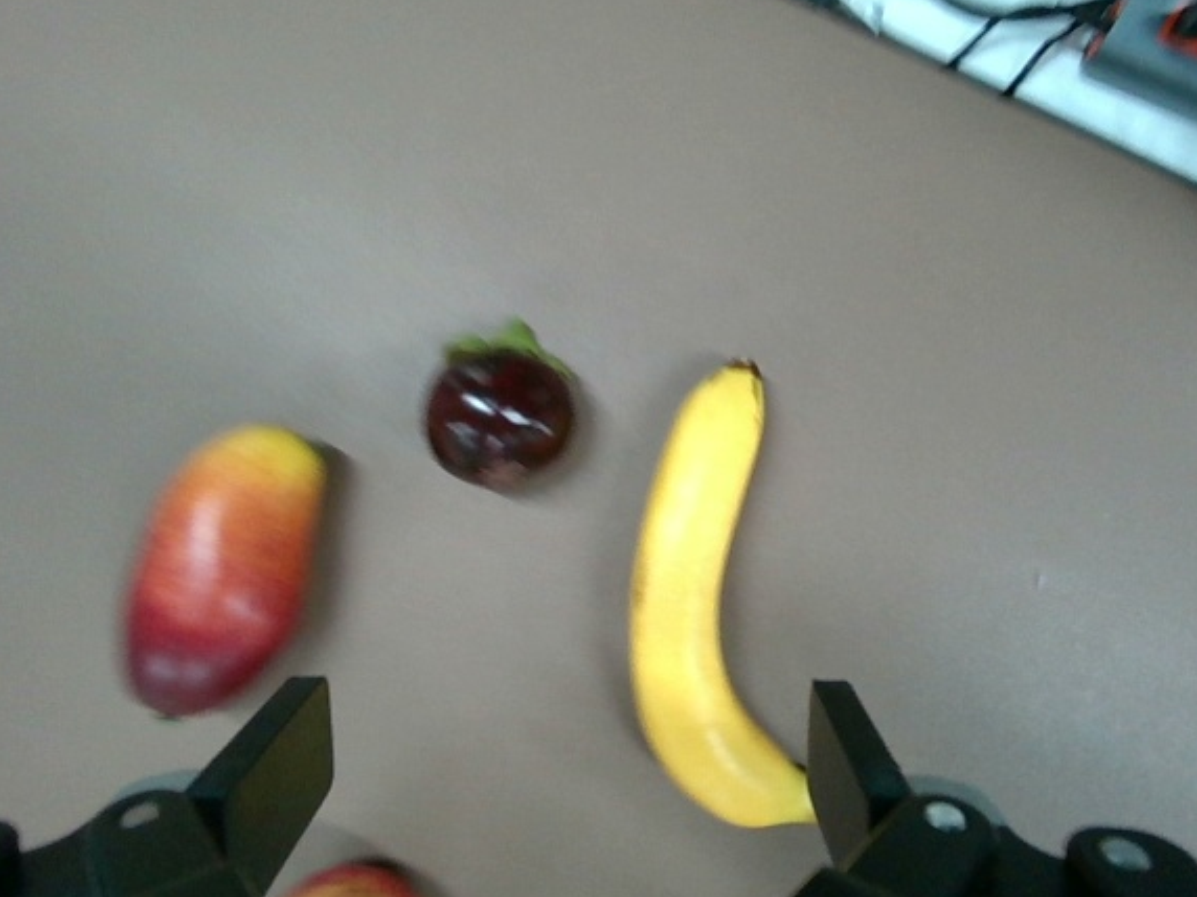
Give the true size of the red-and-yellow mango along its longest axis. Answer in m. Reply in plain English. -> around 0.116 metres
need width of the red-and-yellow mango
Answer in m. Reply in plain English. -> 0.066 metres wide.
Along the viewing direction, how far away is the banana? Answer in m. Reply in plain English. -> Approximately 0.308 metres.
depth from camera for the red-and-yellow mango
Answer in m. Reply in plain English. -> 0.305 metres.
